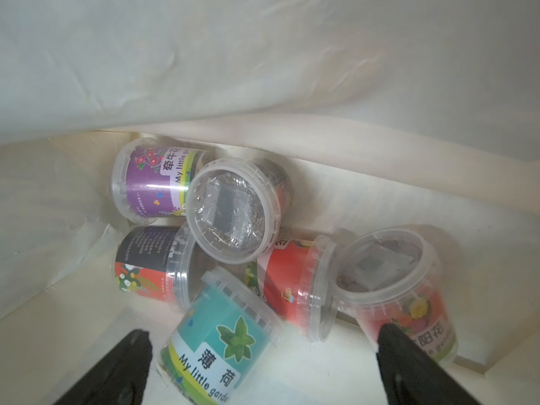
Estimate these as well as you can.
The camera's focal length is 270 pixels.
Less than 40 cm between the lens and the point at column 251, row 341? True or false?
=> True.
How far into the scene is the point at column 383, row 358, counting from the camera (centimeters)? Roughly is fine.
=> 9
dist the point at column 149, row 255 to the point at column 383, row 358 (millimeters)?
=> 189
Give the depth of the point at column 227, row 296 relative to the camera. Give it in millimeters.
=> 188
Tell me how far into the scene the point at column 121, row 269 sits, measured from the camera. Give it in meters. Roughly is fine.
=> 0.23
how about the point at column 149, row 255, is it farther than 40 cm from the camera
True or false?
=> False.
